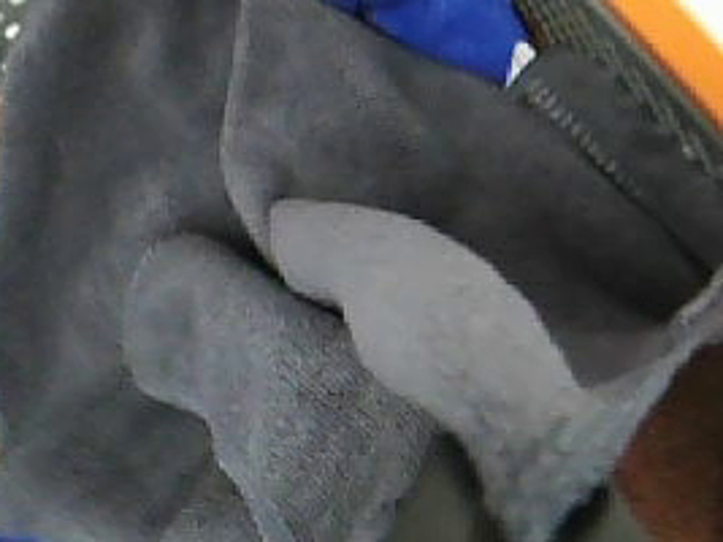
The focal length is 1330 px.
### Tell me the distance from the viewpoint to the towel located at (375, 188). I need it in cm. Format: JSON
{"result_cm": 37.5}

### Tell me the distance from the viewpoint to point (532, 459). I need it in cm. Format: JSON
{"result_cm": 10.9}

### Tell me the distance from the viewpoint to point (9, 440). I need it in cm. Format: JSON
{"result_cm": 39.3}

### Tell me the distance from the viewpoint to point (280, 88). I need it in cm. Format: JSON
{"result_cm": 38.3}

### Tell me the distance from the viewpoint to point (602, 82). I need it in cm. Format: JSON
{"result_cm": 34.2}

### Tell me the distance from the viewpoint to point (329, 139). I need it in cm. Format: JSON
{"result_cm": 38.0}

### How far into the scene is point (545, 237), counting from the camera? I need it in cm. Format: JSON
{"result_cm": 35.1}

